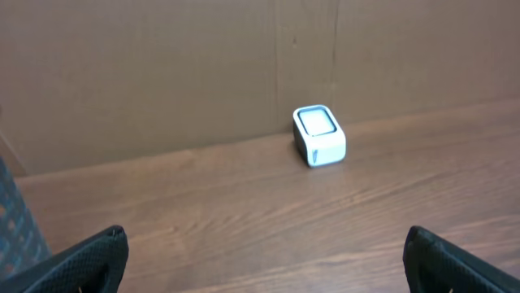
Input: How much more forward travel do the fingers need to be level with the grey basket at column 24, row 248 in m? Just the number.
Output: 0.132
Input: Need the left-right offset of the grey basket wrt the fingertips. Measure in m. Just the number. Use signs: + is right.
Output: -0.253
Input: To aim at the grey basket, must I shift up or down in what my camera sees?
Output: down
